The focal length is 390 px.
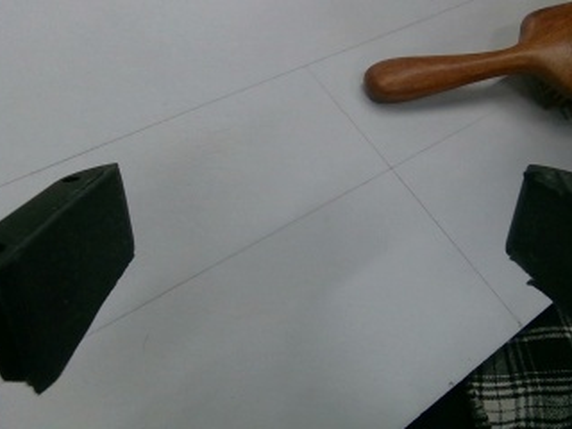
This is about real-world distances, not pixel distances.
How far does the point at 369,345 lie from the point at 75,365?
12.8cm

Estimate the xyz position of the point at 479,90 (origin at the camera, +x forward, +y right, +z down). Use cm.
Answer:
(26.2, 13.3, -8.5)

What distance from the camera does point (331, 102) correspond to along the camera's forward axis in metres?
0.244

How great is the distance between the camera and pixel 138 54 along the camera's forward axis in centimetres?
24.7

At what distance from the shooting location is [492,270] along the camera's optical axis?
201 millimetres

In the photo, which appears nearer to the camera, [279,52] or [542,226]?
[542,226]

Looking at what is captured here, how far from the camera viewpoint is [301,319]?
0.593 feet

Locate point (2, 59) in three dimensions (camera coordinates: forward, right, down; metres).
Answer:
(0.233, -0.170, -0.093)

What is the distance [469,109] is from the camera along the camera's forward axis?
0.252 meters

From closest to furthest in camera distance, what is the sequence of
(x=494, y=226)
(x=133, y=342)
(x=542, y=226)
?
(x=542, y=226) < (x=133, y=342) < (x=494, y=226)

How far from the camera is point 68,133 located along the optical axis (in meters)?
0.215

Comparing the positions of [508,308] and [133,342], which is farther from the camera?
[508,308]

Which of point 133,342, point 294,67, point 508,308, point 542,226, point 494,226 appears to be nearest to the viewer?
point 542,226

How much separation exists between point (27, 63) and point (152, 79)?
0.245 ft

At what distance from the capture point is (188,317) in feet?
0.579

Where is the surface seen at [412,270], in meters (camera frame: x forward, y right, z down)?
(0.197, 0.065, 0.029)

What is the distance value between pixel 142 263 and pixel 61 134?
91 mm

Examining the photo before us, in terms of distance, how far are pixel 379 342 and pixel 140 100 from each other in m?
0.188

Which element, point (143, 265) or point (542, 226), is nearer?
point (542, 226)

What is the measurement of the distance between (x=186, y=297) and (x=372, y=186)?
116mm

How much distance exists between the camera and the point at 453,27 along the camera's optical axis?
0.289m

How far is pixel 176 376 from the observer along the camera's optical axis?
6.49 inches

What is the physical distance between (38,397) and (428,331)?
0.561 ft
